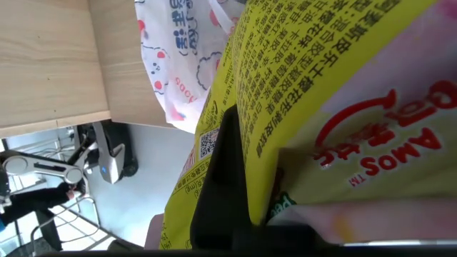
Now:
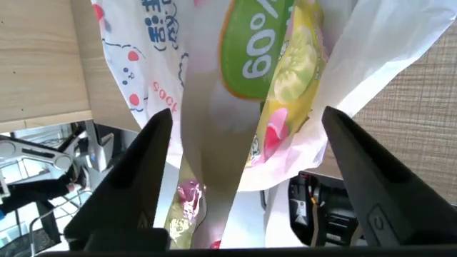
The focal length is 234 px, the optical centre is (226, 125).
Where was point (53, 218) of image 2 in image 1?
[53, 226]
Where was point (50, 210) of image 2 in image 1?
[50, 219]
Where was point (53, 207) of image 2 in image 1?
[54, 215]
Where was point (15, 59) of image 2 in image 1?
[49, 68]
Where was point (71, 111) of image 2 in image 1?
[94, 112]
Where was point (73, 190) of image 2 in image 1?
[73, 197]
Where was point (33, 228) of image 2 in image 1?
[35, 237]
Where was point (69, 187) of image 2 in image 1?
[69, 194]
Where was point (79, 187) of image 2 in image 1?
[79, 194]
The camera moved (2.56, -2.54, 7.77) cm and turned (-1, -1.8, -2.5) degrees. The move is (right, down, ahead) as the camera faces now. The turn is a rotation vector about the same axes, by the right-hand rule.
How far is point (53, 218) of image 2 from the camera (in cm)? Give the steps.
Match in image 1: (53, 226)
Lens distortion: small
With the camera's turn undone = (53, 226) rotated by (1, 1.8, 2.5) degrees = (61, 212)
Shift in x = 61 − 53 = 8 px, too small to triangulate
Depth ≈ 225.8 cm
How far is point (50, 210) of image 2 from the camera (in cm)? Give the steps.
Match in image 1: (50, 219)
Lens distortion: small
With the camera's turn undone = (50, 219) rotated by (1, 1.8, 2.5) degrees = (59, 205)
Shift in x = 59 − 50 = 9 px, too small to triangulate
Depth ≈ 218.8 cm
